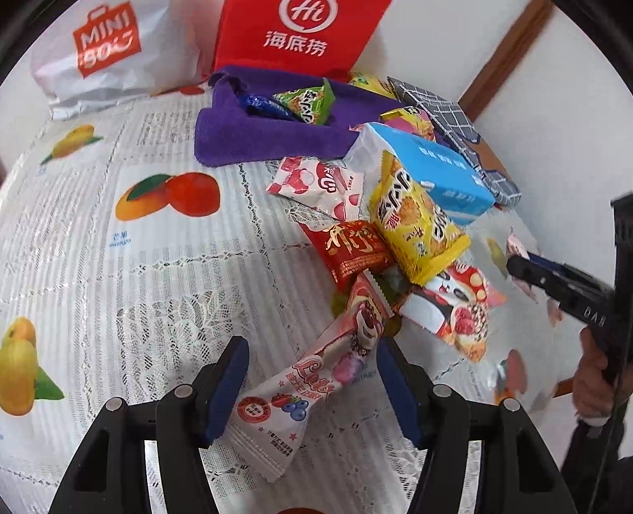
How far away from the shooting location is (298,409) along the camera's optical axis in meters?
0.100

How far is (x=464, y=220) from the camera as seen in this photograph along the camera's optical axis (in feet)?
0.864

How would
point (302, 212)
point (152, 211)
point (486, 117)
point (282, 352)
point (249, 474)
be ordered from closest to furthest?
1. point (249, 474)
2. point (282, 352)
3. point (152, 211)
4. point (302, 212)
5. point (486, 117)

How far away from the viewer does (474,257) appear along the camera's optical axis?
0.815 ft

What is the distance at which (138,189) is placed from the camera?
6.06 inches

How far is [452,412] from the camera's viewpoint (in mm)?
58

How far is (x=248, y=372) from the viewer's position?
113 millimetres

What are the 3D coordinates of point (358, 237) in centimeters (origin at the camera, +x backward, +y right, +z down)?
(-16.4, 2.8, -1.3)

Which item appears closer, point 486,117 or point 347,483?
point 347,483

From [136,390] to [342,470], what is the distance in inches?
4.44

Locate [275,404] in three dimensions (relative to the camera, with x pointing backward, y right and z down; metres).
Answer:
(-0.098, -0.019, 0.066)

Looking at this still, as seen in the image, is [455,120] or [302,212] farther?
[455,120]

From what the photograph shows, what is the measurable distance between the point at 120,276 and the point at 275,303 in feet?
0.319

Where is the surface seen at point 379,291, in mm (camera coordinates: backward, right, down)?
(-146, 37, 20)

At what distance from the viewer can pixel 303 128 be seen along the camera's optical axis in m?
0.205

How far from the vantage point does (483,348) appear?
114mm

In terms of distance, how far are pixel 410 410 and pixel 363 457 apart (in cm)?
6.8

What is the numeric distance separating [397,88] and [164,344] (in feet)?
1.807

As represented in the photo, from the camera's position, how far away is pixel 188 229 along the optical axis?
0.494 ft

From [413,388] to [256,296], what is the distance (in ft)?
0.322

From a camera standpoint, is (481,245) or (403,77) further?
(403,77)

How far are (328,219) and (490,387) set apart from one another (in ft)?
0.652

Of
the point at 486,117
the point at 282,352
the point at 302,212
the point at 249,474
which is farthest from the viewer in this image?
the point at 486,117
